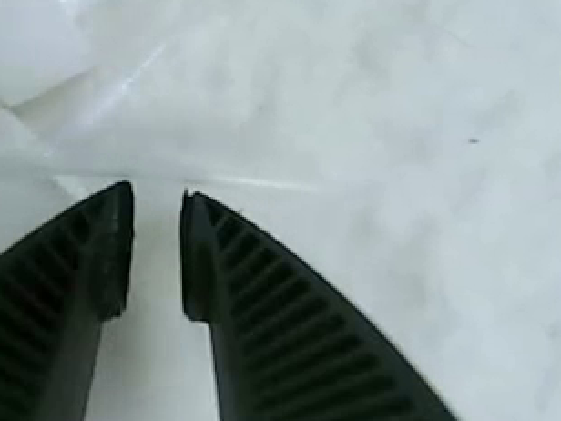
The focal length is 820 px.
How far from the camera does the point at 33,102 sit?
0.467 feet

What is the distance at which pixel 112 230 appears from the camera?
0.399 ft

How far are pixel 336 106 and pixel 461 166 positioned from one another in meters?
0.03

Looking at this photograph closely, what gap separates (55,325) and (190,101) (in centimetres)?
5.6

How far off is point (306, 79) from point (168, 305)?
48mm

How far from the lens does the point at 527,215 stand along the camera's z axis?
0.15 meters

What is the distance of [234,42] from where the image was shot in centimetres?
14.8

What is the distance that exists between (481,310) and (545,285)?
0.040 ft

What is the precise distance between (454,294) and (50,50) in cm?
8.1

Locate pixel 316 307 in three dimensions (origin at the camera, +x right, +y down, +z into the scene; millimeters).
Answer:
(5, 13, 111)

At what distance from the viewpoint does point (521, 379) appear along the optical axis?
5.92 inches

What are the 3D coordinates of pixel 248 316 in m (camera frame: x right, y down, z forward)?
(-0.004, 0.014, 0.108)

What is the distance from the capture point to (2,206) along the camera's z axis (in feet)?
0.45

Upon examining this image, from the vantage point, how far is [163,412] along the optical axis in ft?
0.49

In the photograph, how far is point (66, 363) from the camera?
0.10 meters

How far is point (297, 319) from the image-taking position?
108mm

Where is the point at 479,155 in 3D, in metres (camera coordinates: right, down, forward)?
(0.035, -0.010, 0.151)

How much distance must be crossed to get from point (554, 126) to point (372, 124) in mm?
32
